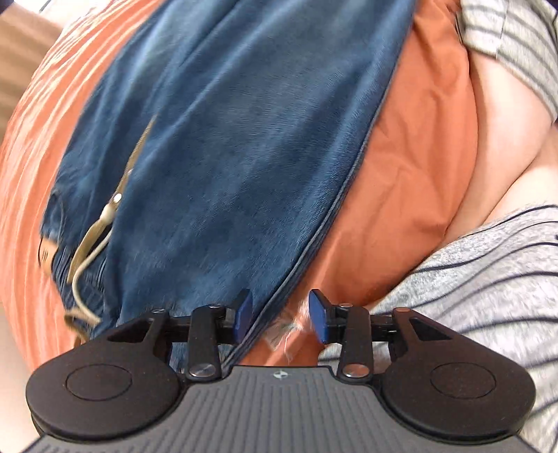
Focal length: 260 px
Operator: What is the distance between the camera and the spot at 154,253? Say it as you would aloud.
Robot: one hundred eighty-four millimetres
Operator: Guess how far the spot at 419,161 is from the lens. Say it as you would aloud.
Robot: one hundred seventy-seven millimetres
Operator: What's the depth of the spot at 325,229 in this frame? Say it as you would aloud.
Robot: one hundred sixty-four millimetres
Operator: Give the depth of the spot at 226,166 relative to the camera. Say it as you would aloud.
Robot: one hundred eighty-six millimetres
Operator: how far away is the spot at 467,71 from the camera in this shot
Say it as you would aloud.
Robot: one hundred sixty-five millimetres
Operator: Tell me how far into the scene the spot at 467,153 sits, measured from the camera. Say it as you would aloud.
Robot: one hundred seventy-six millimetres
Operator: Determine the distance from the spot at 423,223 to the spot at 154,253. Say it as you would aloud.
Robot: two hundred six millimetres
